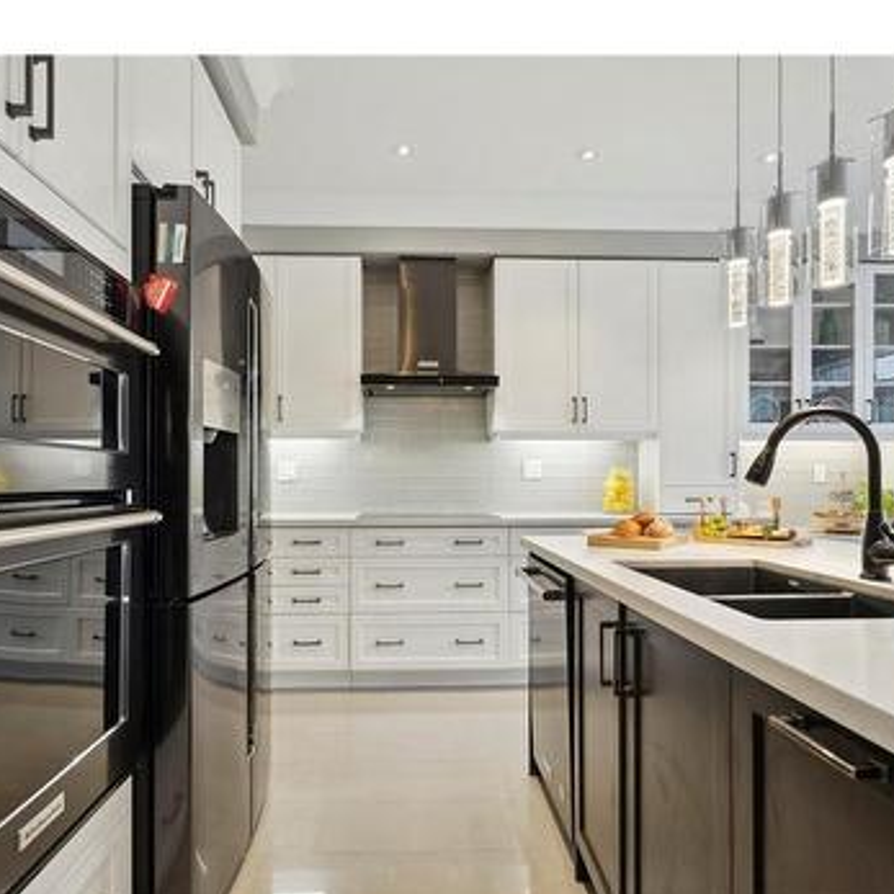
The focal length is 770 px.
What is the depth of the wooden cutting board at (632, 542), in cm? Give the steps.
Edges: (586, 538), (678, 543)
True size ≈ 27.9 cm
Size in the image = √((678 − 586)² + (543 − 538)²) = 92 px
Depth = focal length × true size / size in the image = 770 × 27.9 / 92 = 233.5 cm
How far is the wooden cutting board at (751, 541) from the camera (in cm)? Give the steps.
Edges: (691, 541), (812, 540)
True size ≈ 39.3 cm
Size in the image = √((812 − 691)² + (541 − 540)²) = 121 px
Depth = focal length × true size / size in the image = 770 × 39.3 / 121 = 250.1 cm
